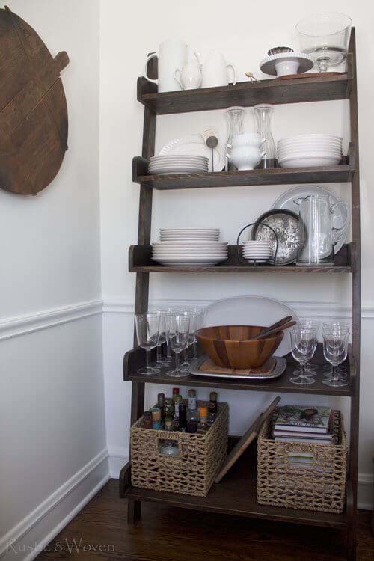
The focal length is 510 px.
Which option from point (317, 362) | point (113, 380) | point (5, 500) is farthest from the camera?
point (113, 380)

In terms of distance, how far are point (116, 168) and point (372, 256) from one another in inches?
46.1

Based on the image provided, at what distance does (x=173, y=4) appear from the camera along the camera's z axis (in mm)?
2168

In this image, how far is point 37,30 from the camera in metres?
1.80

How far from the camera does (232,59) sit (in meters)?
2.11

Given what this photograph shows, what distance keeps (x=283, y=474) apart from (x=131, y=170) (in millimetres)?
1408

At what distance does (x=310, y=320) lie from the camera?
81.6 inches

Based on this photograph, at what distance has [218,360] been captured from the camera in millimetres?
1883

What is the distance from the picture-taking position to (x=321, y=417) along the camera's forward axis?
1.88 m

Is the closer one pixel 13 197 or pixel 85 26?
pixel 13 197

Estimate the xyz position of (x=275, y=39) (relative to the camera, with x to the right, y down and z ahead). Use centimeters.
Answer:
(36, -98, 206)

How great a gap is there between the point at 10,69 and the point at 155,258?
2.68 feet

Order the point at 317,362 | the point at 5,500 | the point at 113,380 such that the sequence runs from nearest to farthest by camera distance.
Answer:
the point at 5,500 → the point at 317,362 → the point at 113,380

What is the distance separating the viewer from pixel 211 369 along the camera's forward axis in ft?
6.20

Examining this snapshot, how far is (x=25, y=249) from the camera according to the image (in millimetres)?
1756

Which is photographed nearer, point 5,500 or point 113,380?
point 5,500

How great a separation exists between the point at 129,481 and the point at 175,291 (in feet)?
2.63

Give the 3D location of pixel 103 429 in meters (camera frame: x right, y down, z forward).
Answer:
(-0.39, 0.70, 2.37)

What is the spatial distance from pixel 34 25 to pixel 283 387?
5.04ft

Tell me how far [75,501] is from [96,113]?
1670 mm

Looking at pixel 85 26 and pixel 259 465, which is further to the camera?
pixel 85 26

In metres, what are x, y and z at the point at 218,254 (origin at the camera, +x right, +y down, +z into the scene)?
(0.12, -0.10, 1.94)

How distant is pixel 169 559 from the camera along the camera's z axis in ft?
5.87
